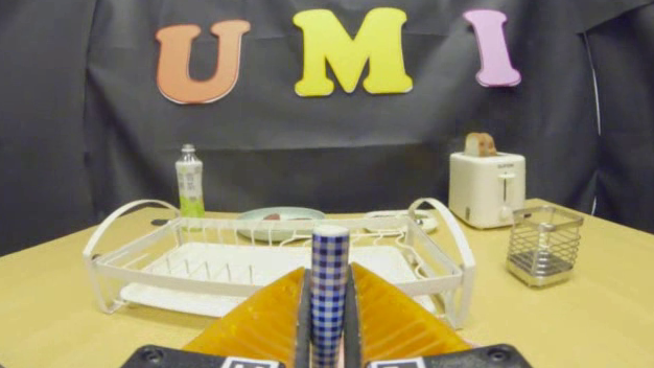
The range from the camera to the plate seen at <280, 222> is 22.0 inches.
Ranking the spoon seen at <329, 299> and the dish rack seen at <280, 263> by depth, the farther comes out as the dish rack.
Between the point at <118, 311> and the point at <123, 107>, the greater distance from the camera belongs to the point at <123, 107>.
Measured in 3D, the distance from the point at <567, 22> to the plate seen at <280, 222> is 49.5 inches.
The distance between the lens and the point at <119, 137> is 36.7 inches.
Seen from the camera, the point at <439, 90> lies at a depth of 37.0 inches.
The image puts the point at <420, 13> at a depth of 36.2 inches.
